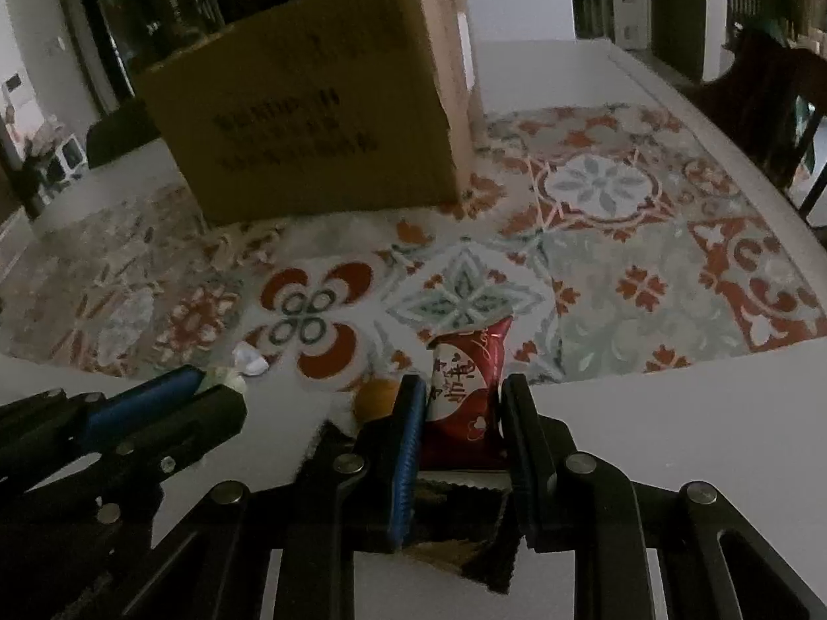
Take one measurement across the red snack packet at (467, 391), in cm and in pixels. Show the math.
True span: about 1.9 cm
Edge pixels: (429, 390), (498, 393)
Apparent span = sqrt((498 - 429)^2 + (393 - 390)^2) = 69 px
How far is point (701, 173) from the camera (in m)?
0.256
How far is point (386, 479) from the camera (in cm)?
7.3
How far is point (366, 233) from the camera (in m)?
0.260
